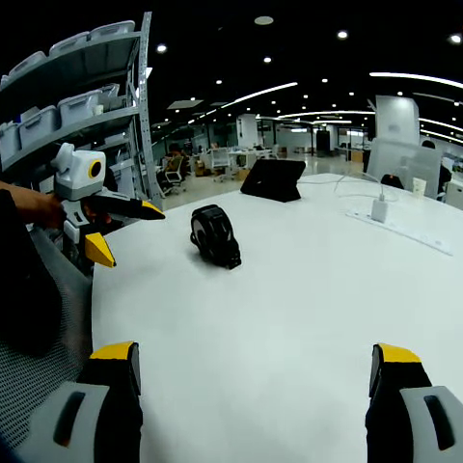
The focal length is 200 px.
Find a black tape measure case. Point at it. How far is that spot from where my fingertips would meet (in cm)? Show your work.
Where the fingertips would meet: pixel (262, 337), depth ≈ 12.5 cm
Black tape measure case: pixel (211, 235), depth ≈ 30.9 cm
Forward = object depth − fingertip depth = 30.9 − 12.5 = 18.4 cm
Right of the fingertips ≈ -7.2 cm
Down from the fingertips ≈ -7.4 cm
Total distance = √(forward² + right² + down²) = √(18.4² + (-7.2)² + (-7.4)²) = 21.1 cm
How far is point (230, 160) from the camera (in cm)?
471.1
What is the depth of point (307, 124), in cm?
504.7
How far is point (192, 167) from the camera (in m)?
5.211
